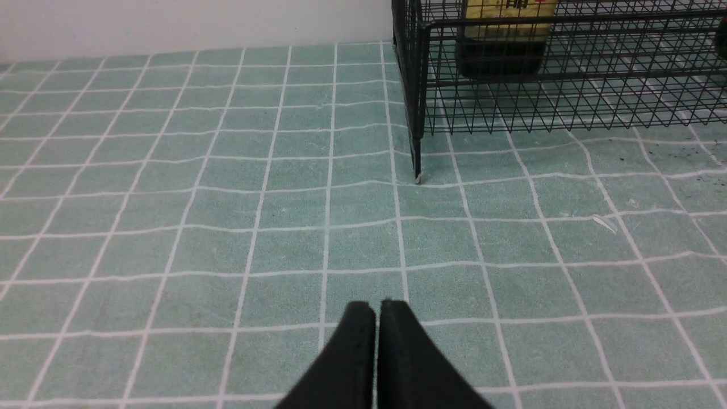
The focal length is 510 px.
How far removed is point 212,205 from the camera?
15.82 inches

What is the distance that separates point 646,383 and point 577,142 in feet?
0.75

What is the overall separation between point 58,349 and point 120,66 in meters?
0.38

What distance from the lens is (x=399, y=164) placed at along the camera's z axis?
43.1 centimetres

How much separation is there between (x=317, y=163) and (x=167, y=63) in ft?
0.87

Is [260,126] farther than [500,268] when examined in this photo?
Yes

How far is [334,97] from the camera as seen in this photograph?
51.8 cm

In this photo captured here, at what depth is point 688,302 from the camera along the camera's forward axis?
1.053 feet

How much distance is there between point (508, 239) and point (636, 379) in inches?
4.68

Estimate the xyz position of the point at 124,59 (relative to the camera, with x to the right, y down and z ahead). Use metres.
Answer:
(-0.278, -0.174, 0.593)

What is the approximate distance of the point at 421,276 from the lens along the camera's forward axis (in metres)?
0.34

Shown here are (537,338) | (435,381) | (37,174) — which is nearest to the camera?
(435,381)

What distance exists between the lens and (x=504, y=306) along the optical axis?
1.052ft

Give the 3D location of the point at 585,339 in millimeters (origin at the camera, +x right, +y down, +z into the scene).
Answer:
(128, 76, 302)

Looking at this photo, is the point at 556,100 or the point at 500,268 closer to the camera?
the point at 500,268

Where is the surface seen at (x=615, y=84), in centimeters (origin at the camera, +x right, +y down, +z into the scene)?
(25.1, -12.7, 51.9)

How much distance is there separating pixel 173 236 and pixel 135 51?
0.32m

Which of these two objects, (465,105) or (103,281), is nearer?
(103,281)

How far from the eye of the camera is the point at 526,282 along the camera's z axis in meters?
0.34

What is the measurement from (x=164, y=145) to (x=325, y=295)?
0.23m

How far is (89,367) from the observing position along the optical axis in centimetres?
29.7

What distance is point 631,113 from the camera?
18.29 inches

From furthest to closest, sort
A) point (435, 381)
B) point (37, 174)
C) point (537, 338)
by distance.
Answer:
point (37, 174) > point (537, 338) > point (435, 381)
